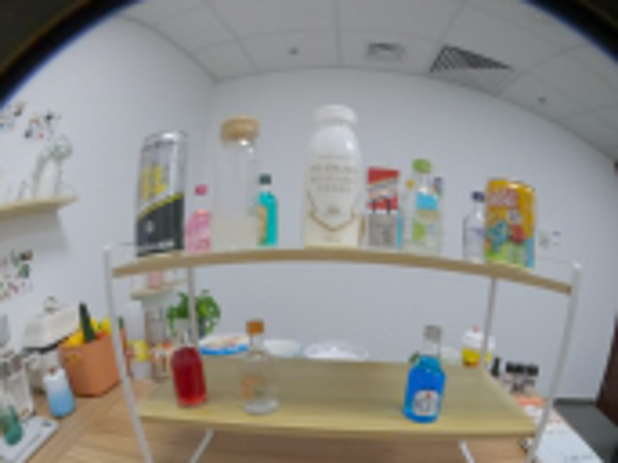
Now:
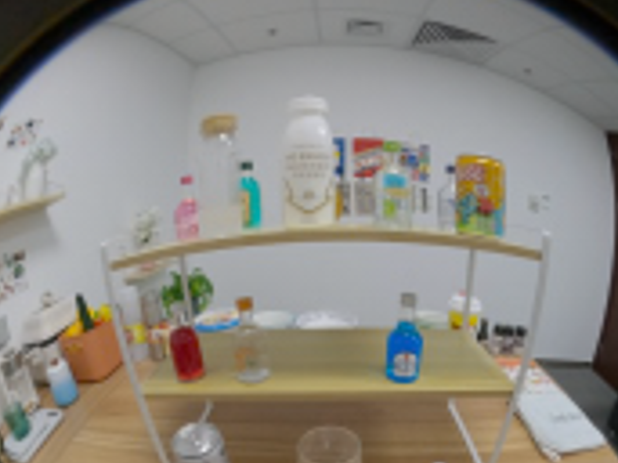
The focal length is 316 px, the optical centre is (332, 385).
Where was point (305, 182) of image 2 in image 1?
[330, 197]
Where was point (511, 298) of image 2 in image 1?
[518, 335]
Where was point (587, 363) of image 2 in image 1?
[590, 401]
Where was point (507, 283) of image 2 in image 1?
[515, 320]
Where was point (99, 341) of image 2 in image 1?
[99, 355]
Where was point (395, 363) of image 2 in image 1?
[416, 401]
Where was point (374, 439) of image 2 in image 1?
out of view
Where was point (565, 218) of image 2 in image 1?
[574, 254]
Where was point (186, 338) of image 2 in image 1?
[189, 359]
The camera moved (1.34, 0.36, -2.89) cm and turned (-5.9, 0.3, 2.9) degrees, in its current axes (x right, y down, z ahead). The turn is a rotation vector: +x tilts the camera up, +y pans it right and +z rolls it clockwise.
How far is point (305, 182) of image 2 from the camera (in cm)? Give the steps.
Same point in image 1: (330, 197)
Lens distortion: too large to triangulate
Depth ≈ 24.6 cm
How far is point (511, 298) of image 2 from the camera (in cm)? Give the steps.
Same point in image 1: (518, 335)
Lens distortion: too large to triangulate
Depth ≈ 207.5 cm
